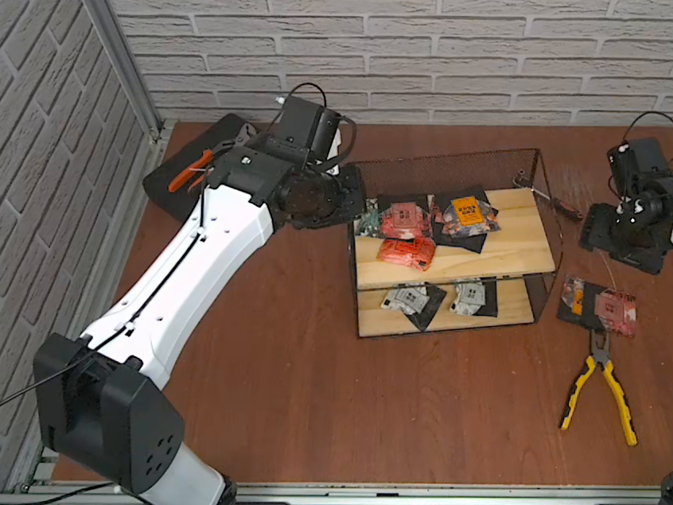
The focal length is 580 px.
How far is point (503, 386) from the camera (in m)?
0.89
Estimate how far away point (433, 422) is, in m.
0.85
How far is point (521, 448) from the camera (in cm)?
83.3
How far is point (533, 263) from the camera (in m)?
0.83
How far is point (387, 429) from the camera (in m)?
0.84
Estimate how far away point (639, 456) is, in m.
0.82
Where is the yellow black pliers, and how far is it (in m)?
(599, 339), 0.923 m
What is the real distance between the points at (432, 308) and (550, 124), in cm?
53.2
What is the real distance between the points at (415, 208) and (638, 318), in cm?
42.4
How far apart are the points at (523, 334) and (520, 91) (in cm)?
51.2
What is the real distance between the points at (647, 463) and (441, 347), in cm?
33.5
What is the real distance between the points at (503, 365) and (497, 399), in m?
0.05
